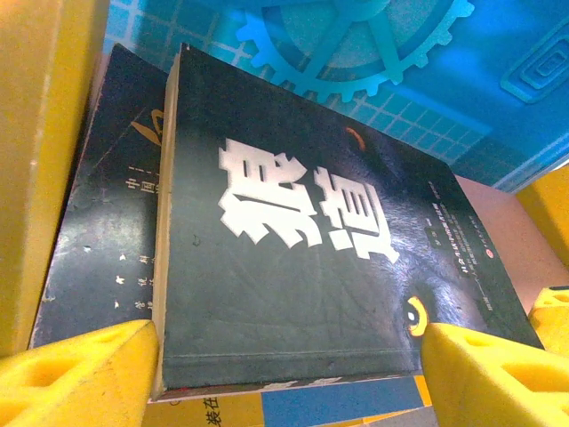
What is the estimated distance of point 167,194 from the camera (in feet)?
0.39

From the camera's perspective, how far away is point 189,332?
0.308 ft

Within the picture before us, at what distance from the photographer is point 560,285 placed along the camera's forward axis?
0.36 metres

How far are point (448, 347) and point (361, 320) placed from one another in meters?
0.05

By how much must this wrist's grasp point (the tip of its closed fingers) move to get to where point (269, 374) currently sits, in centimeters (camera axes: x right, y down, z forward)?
(-0.5, 1.2, 0.6)

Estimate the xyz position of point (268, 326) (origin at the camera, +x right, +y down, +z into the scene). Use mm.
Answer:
(-5, 35, 107)

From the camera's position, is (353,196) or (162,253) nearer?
(162,253)

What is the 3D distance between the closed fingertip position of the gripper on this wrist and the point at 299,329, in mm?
20

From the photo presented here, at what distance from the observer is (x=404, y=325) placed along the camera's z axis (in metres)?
0.14

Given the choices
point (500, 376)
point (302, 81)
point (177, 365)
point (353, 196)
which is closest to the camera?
point (500, 376)

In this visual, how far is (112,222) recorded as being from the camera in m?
0.11

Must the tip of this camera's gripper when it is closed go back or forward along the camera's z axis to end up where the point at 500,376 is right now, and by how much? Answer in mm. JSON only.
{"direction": "back", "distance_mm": 31}

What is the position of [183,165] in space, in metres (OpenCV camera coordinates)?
(-0.036, -0.017, 0.124)

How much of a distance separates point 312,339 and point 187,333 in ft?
0.14

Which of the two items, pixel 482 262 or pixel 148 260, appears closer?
pixel 148 260

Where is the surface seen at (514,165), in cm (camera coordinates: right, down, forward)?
(46.7, -9.6, 69.6)

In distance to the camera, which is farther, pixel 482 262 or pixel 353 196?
pixel 482 262

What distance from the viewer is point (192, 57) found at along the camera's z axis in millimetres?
160

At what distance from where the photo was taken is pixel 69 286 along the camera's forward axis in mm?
94

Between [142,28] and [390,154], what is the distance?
291mm

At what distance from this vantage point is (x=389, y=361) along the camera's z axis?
12.8 cm

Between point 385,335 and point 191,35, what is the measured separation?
0.36m

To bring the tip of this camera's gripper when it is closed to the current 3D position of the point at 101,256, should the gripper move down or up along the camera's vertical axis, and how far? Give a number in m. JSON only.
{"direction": "up", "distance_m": 0.021}

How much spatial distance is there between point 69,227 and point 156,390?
0.06m

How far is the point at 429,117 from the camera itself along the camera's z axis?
0.54 m

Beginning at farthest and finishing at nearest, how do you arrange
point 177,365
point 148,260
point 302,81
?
point 302,81, point 148,260, point 177,365
